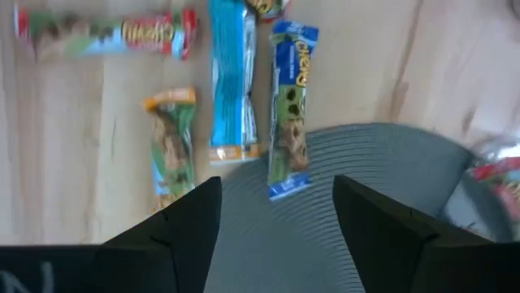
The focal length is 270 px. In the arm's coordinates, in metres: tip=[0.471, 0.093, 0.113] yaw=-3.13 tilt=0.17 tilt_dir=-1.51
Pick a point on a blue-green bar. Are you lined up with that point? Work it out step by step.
Blue-green bar: pixel (289, 106)
Spot straight below the gripper: (273, 145)
Offset right in the picture: about 0.011 m
Offset up in the picture: about 0.031 m
Picture right, in the arm's axes = (cos(yaw), sin(yaw)) = (cos(-3.13), sin(-3.13)) = (-1.000, -0.012)
Picture up, in the arm's axes = (-sin(yaw), cos(yaw)) = (0.012, -1.000)
Move = offset right * picture right + offset up * picture up = 0.011 * (-1.000, -0.012) + 0.031 * (0.012, -1.000) = (-0.011, -0.031) m
Goal = tip + move = (0.471, 0.093) + (-0.011, -0.031) = (0.460, 0.062) m
Distance to move = sqrt((-0.011)^2 + (-0.031)^2) = 0.033 m
Lined up (within 0.02 m)? 0.033 >= 0.02, so no
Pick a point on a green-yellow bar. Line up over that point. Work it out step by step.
Green-yellow bar: pixel (171, 139)
Spot straight below the gripper: (273, 145)
Offset right in the picture: about -0.078 m
Offset up in the picture: about 0.005 m
Picture right, in the arm's axes = (cos(yaw), sin(yaw)) = (cos(-3.13), sin(-3.13)) = (-1.000, -0.012)
Picture up, in the arm's axes = (-sin(yaw), cos(yaw)) = (0.012, -1.000)
Move = offset right * picture right + offset up * picture up = -0.078 * (-1.000, -0.012) + 0.005 * (0.012, -1.000) = (0.078, -0.004) m
Goal = tip + move = (0.471, 0.093) + (0.078, -0.004) = (0.549, 0.089) m
Distance to move = sqrt(0.078^2 + (-0.004)^2) = 0.078 m
Lined up to begin with (within 0.02 m)? 0.078 >= 0.02, so no
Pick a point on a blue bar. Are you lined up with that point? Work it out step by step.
Blue bar: pixel (230, 81)
Spot straight below the gripper: (273, 145)
Offset right in the picture: about -0.032 m
Offset up in the picture: about 0.048 m
Picture right, in the arm's axes = (cos(yaw), sin(yaw)) = (cos(-3.13), sin(-3.13)) = (-1.000, -0.012)
Picture up, in the arm's axes = (-sin(yaw), cos(yaw)) = (0.012, -1.000)
Move = offset right * picture right + offset up * picture up = -0.032 * (-1.000, -0.012) + 0.048 * (0.012, -1.000) = (0.033, -0.048) m
Goal = tip + move = (0.471, 0.093) + (0.033, -0.048) = (0.504, 0.045) m
Distance to move = sqrt(0.033^2 + (-0.048)^2) = 0.058 m
Lined up (within 0.02 m)? 0.058 >= 0.02, so no
